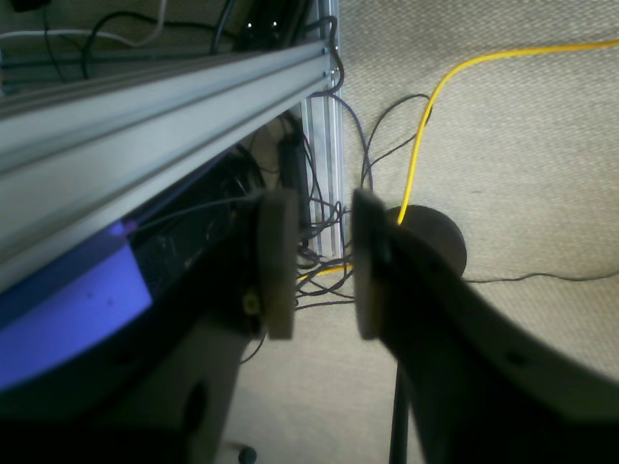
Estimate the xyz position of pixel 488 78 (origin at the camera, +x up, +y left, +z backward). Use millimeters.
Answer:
(246, -288, -556)

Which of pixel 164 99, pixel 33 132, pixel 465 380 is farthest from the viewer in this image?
pixel 164 99

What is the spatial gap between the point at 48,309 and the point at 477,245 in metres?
0.710

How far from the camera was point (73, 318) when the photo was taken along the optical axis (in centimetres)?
15.6

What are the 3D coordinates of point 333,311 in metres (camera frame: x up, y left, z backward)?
(-0.209, -0.065, -0.926)

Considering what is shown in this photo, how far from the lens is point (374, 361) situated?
3.200ft

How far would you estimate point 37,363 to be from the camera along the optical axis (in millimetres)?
144

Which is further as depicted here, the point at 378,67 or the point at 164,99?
the point at 378,67

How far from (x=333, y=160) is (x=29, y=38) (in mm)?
706

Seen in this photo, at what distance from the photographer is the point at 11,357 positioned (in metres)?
0.134

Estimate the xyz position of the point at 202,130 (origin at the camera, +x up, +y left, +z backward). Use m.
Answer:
(0.072, 0.075, -0.253)

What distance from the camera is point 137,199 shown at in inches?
7.73

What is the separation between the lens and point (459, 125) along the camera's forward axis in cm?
60.2

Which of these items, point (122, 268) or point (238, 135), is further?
point (238, 135)

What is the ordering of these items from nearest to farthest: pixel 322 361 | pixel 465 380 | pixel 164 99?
pixel 465 380
pixel 164 99
pixel 322 361

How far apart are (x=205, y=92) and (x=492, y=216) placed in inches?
23.25

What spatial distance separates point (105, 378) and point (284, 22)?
0.511 m

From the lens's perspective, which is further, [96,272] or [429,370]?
[96,272]

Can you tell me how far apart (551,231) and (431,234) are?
0.218 m

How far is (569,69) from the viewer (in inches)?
20.33

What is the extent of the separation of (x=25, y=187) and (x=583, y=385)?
0.182m

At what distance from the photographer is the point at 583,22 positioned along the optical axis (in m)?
0.488

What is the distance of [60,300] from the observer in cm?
14.9
